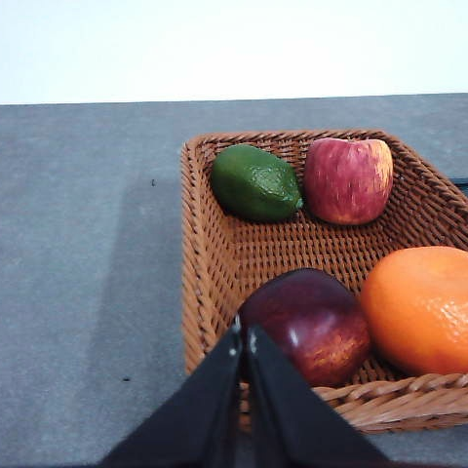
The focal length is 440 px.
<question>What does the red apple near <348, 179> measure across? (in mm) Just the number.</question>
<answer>68</answer>
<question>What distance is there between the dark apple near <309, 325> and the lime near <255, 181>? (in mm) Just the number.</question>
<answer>170</answer>
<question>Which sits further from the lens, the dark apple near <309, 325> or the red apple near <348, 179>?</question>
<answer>red apple</answer>
